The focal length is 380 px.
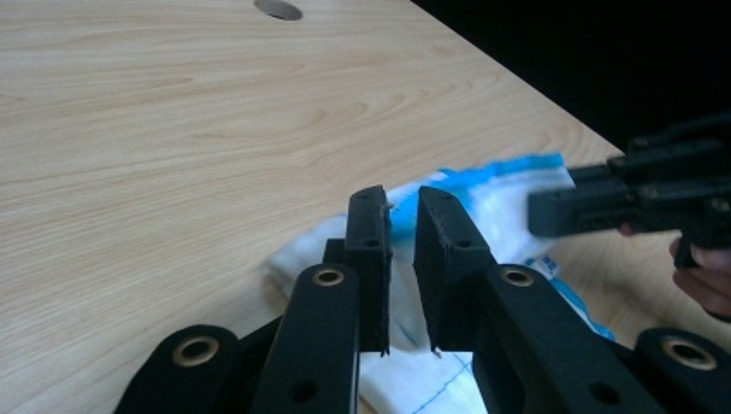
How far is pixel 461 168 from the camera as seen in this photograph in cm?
29.2

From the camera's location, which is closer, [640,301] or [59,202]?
[59,202]

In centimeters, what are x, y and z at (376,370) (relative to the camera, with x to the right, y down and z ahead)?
(0.5, 6.7, 15.4)

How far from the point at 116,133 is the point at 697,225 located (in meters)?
0.286

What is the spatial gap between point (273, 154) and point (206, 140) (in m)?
0.040

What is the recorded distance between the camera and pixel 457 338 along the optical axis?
8.0cm

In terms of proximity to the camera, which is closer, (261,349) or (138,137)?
(261,349)

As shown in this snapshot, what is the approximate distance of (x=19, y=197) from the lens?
0.165 meters

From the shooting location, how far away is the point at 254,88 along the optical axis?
276 millimetres

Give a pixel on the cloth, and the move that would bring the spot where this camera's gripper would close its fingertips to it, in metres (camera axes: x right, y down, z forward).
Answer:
[481,199], offset (0.038, -0.005, 0.042)

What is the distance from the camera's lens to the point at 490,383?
69 mm

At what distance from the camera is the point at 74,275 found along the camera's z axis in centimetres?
15.0

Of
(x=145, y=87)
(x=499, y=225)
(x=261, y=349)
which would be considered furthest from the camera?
(x=145, y=87)

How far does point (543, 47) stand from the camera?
1.714ft

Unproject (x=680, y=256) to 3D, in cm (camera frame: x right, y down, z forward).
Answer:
(16.3, 2.5, 19.2)

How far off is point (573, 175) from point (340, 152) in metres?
0.143

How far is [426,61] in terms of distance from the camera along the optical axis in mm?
416

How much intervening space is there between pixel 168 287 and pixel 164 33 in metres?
0.225
